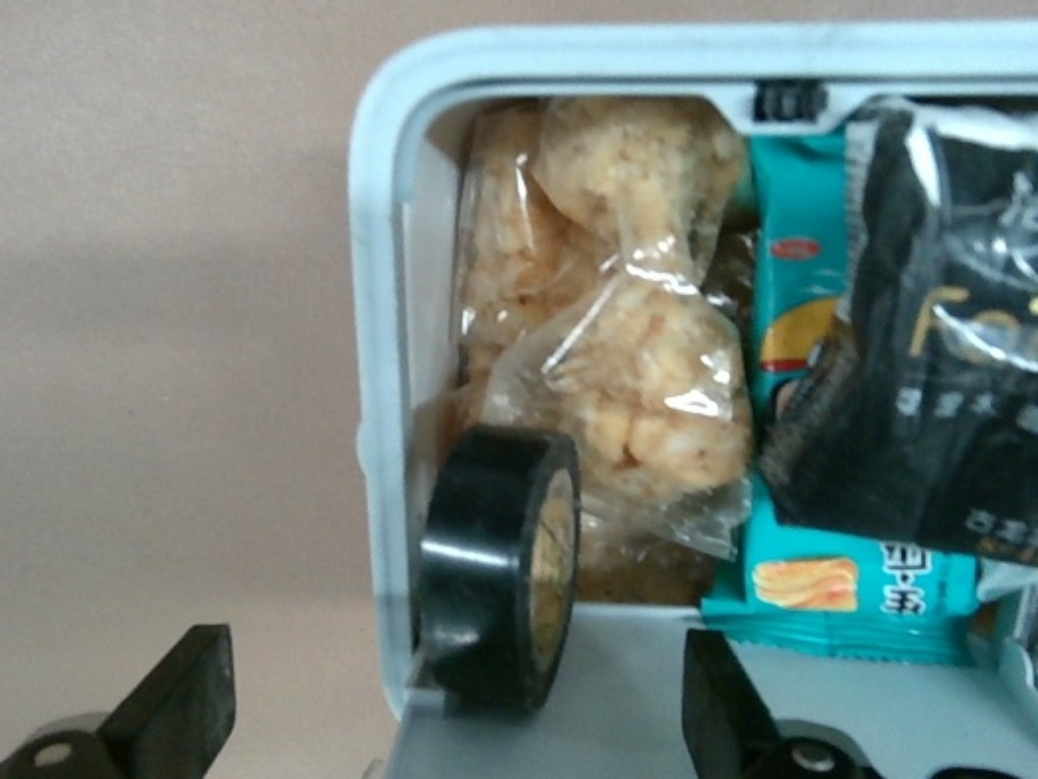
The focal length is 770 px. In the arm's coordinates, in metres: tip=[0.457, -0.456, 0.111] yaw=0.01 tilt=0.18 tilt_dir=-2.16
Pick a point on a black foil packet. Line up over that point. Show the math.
Black foil packet: at (965, 380)
Where the gripper would land: (458, 677)
Error right in the picture ≈ 0.085 m
Error up in the picture ≈ 0.071 m
Picture right, in the arm's axes = (cos(yaw), sin(yaw)) = (cos(0.01), sin(0.01)) = (1.000, 0.010)
Picture up, in the arm's axes = (-sin(yaw), cos(yaw)) = (-0.010, 1.000)
Move = error right * picture right + error up * picture up = 0.085 * (1.000, 0.010) + 0.071 * (-0.010, 1.000) = (0.084, 0.072) m
Goal = tip + move = (0.457, -0.456) + (0.084, 0.072) = (0.541, -0.384) m
Distance to move = sqrt(0.084^2 + 0.072^2) = 0.111 m
Lined up before the move (within 0.02 m)? 0.111 >= 0.02, so no
